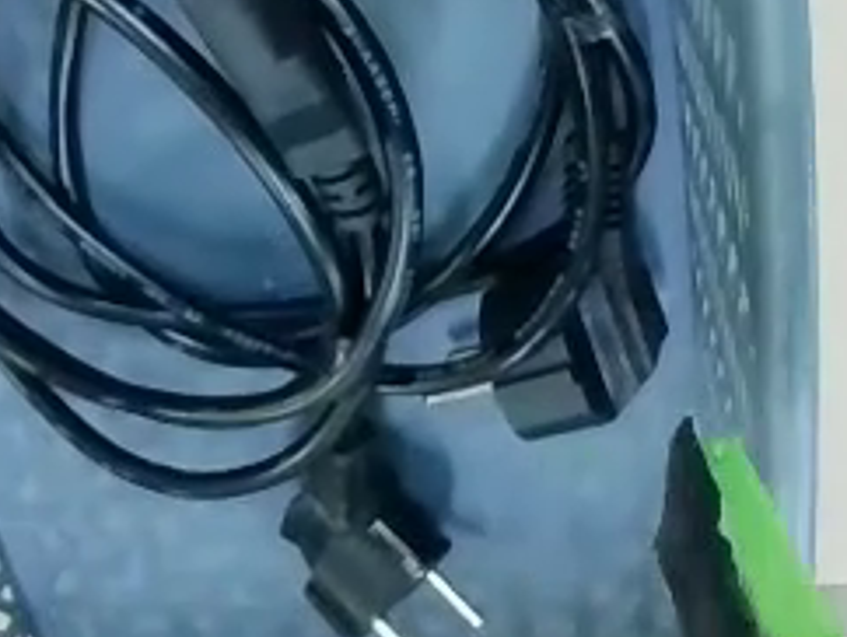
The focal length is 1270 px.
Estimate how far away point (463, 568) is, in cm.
33.2
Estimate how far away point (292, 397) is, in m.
0.279
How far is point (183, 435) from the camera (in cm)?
33.0
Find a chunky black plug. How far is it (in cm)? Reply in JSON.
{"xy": [365, 540], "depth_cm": 31.1}
